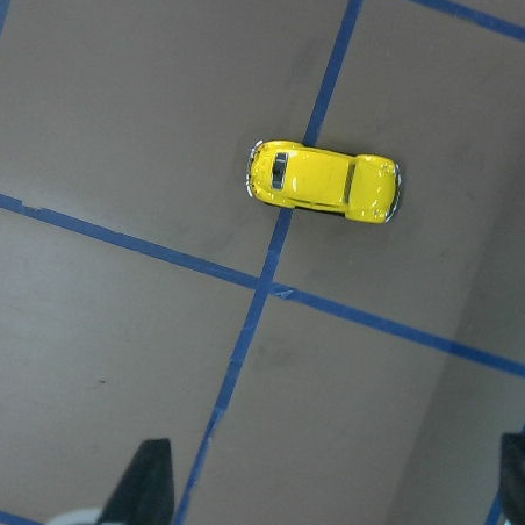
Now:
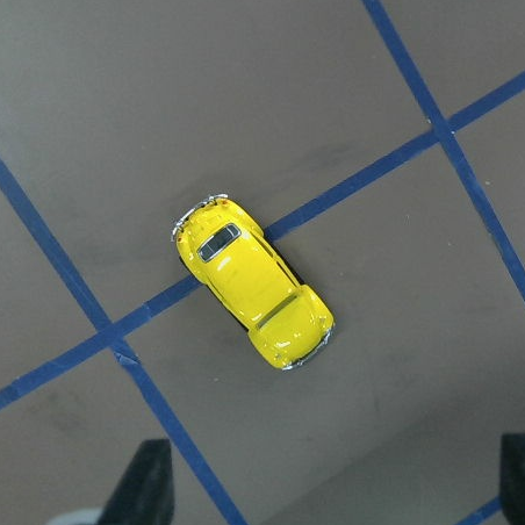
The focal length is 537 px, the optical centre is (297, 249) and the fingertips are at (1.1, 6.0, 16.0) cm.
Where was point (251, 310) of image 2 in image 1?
[334, 196]
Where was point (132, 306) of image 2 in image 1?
[262, 257]
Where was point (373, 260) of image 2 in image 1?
[389, 103]
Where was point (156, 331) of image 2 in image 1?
[289, 261]
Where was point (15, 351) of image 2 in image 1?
[217, 338]
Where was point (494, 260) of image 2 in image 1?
[472, 30]
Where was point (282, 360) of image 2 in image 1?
[381, 213]
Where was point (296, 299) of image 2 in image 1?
[356, 165]
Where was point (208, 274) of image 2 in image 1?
[290, 196]
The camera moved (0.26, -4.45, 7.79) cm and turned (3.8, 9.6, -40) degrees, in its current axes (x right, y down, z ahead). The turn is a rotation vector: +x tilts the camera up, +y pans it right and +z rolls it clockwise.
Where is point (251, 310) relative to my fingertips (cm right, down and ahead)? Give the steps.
In image 1: (334, 196)
Lens distortion: small
Corrected for the turn = (334, 196) rotated by (-3.8, -9.6, 40) degrees = (264, 235)
Shift in y = 235 − 310 = -75 px
Pixels from centre = 235 − 249 = -14 px
Depth = (focal length × move down − pixels from centre × move ahead) ÷ shift = (537 × (-4.45) − (-14) × 7.79) ÷ (-75) = (-2389.65 − (-109.06)) ÷ (-75) = -2280.59 ÷ (-75) = 30.4 cm
Right of the camera = (x − centre x) × depth ÷ focal length = (251 − 297) × 30.4 ÷ 537 = -2.6 cm
Down from the camera = (y − centre y) × depth ÷ focal length = (310 − 249) × 30.4 ÷ 537 = 3.5 cm
Offset = (right, down, depth) − fingertips = (-2.6, 3.5, 30.4) − (1.1, 6.0, 16.0) = (-3.7, -2.5, 14.4) cm
Would closing now pinch that exact spot? no
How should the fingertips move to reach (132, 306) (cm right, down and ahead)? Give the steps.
In image 1: (262, 257)
Lens distortion: small
Corrected for the turn = (262, 257) rotated by (-3.8, -9.6, 40) degrees = (168, 235)
Shift in y = 235 − 306 = -71 px
Pixels from centre = 235 − 249 = -14 px
Depth = (focal length × move down − pixels from centre × move ahead) ÷ shift = (537 × (-4.45) − (-14) × 7.79) ÷ (-71) = (-2389.65 − (-109.06)) ÷ (-71) = -2280.59 ÷ (-71) = 32.1 cm
Right of the camera = (x − centre x) × depth ÷ focal length = (132 − 297) × 32.1 ÷ 537 = -9.9 cm
Down from the camera = (y − centre y) × depth ÷ focal length = (306 − 249) × 32.1 ÷ 537 = 3.4 cm
Offset = (right, down, depth) − fingertips = (-9.9, 3.4, 32.1) − (1.1, 6.0, 16.0) = (-11.0, -2.6, 16.1) cm
Would closing now pinch that exact spot? no
